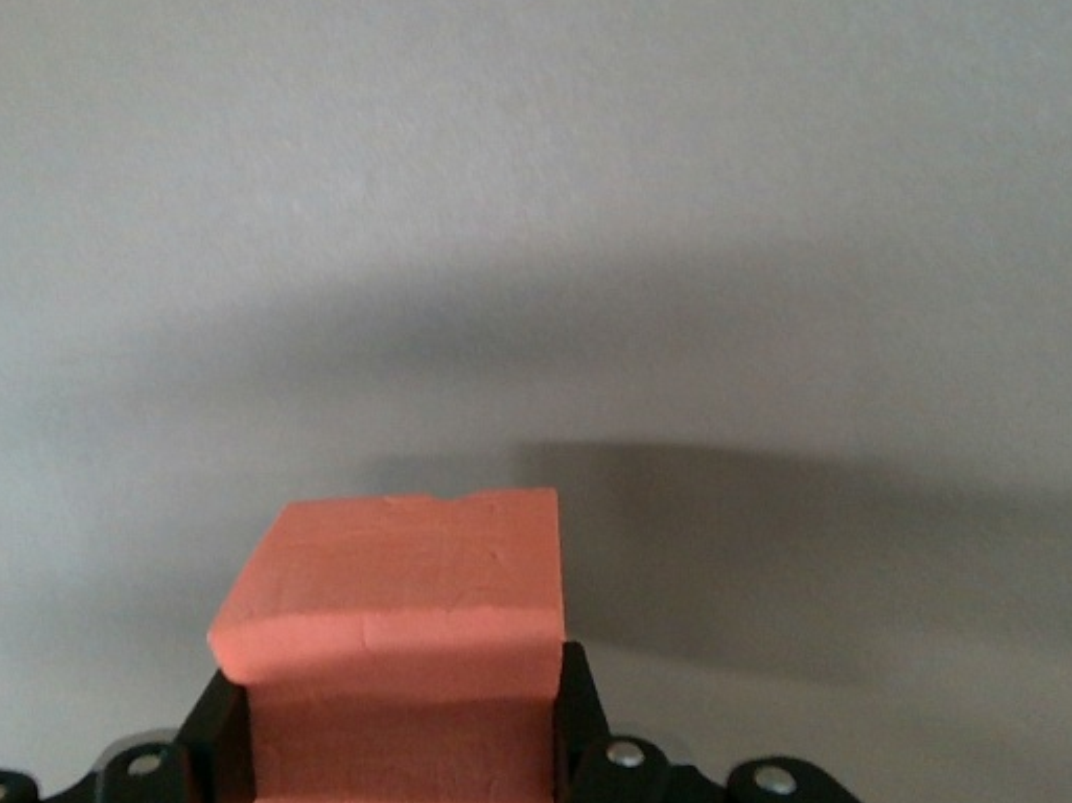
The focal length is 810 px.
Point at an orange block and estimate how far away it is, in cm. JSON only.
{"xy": [387, 628], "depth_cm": 12.9}
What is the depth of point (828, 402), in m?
0.197
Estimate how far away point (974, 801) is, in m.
0.205
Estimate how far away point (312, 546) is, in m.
0.152
